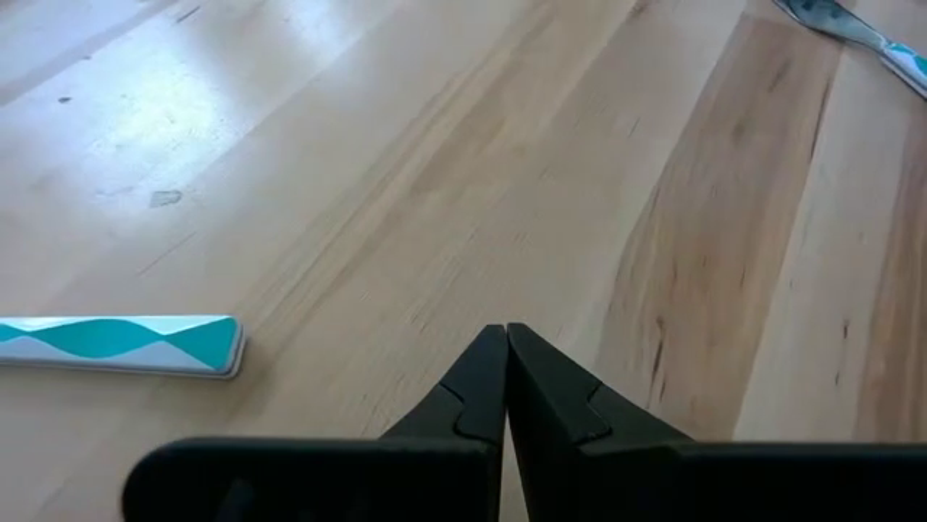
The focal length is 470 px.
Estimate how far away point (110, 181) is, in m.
0.16
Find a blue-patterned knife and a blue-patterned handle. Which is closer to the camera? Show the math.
Blue-patterned knife: pixel (189, 345), depth ≈ 11.6 cm
Blue-patterned handle: pixel (903, 63), depth ≈ 18.8 cm
Depths: 11.6 < 18.8
Closer: blue-patterned knife
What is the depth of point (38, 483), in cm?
10.9
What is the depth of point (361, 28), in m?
0.20
